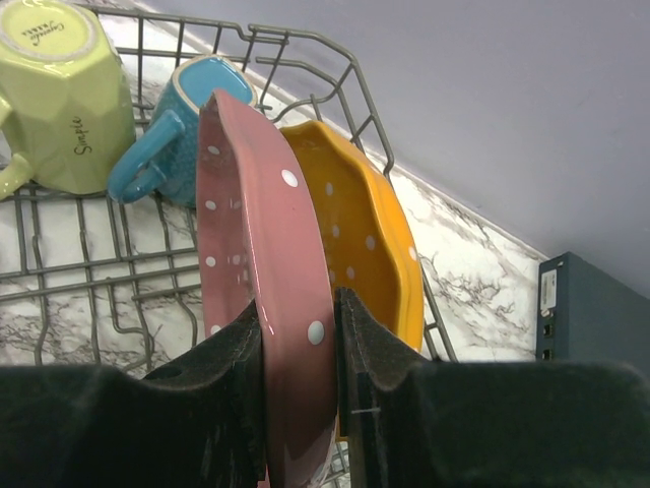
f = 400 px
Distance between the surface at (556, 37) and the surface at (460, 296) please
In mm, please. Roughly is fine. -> Around 254 mm
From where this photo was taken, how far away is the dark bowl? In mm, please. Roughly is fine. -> No dark bowl visible
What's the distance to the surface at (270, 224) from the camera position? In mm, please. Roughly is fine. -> Around 112 mm
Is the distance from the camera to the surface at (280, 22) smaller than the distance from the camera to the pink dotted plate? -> Nope
